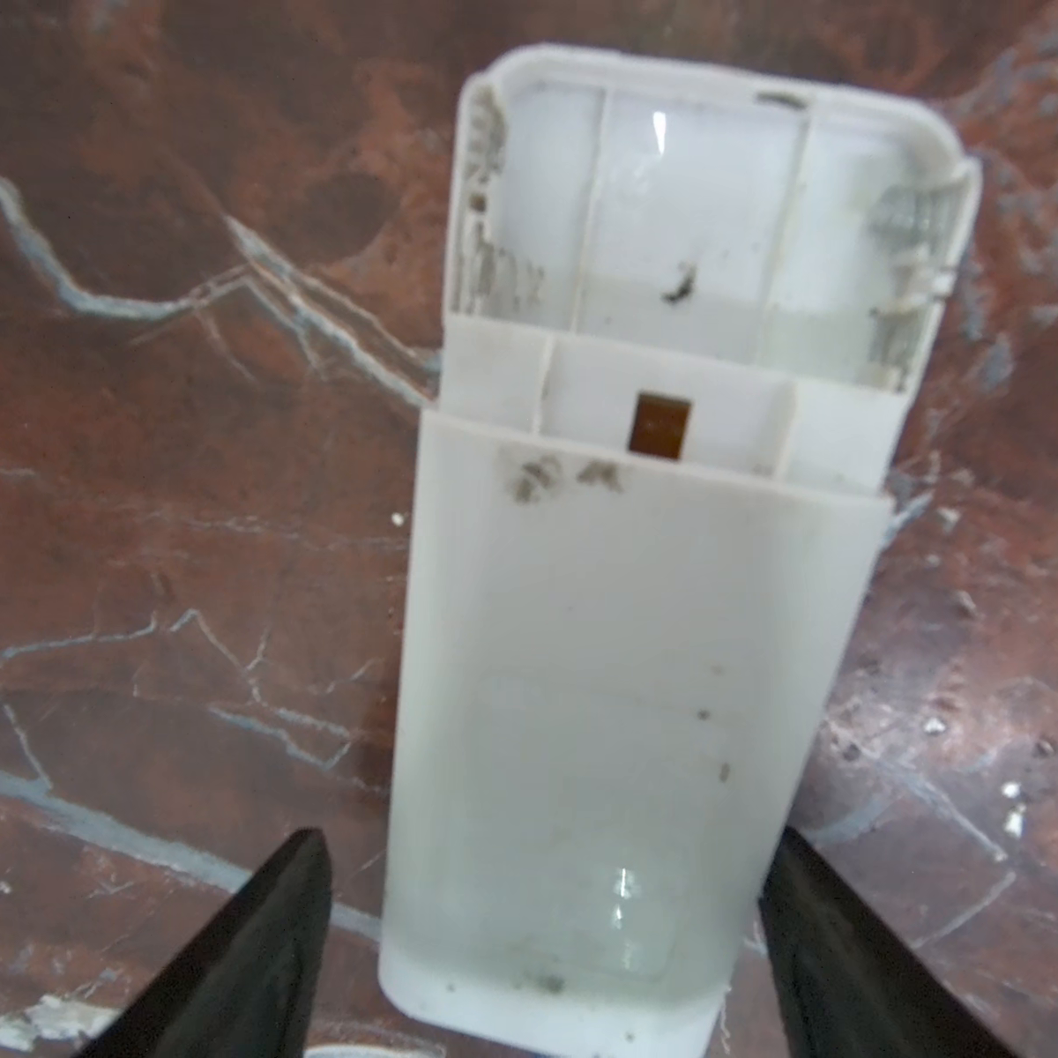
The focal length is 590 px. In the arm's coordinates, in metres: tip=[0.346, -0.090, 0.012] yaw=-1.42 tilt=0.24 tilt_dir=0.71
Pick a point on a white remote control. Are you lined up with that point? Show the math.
White remote control: pixel (626, 697)
Spot straight below the gripper: (541, 870)
Offset right in the picture ≈ 0.012 m
Offset up in the picture ≈ 0.037 m
Picture right, in the arm's axes = (cos(yaw), sin(yaw)) = (cos(-1.42), sin(-1.42)) = (0.150, -0.989)
Picture up, in the arm's axes = (-sin(yaw), cos(yaw)) = (0.989, 0.150)
Move = offset right × picture right + offset up × picture up = 0.012 × (0.150, -0.989) + 0.037 × (0.989, 0.150) = (0.038, -0.006) m
New position = tip + move = (0.346, -0.090) + (0.038, -0.006) = (0.384, -0.096) m
Length of the move = √(0.038² + (-0.006)²) = 0.038 m
Lined up (within 0.02 m)? 0.038 ≥ 0.02, so no
